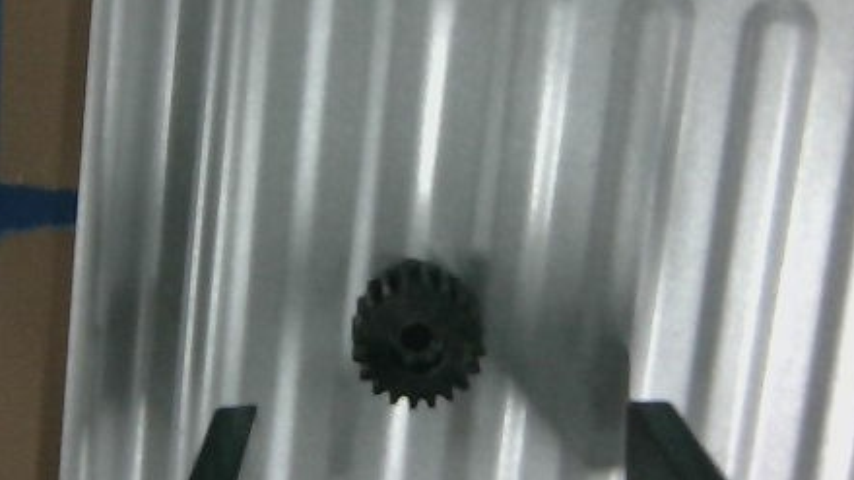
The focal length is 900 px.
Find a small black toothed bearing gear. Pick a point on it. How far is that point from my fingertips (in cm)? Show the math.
Where the fingertips would meet: at (441, 447), depth ≈ 16.0 cm
Small black toothed bearing gear: at (416, 321), depth ≈ 14.5 cm
Forward = object depth - fingertip depth = 14.5 - 16.0 = -1.5 cm
Right of the fingertips ≈ -0.5 cm
Down from the fingertips ≈ -2.6 cm
Straight-line distance = √(forward² + right² + down²) = √((-1.5)² + (-0.5)² + (-2.6)²) = 3.0 cm
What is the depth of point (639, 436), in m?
0.14
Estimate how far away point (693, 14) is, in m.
0.15
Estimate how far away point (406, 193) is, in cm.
15.4
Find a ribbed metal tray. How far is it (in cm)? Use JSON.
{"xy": [639, 63], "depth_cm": 15.1}
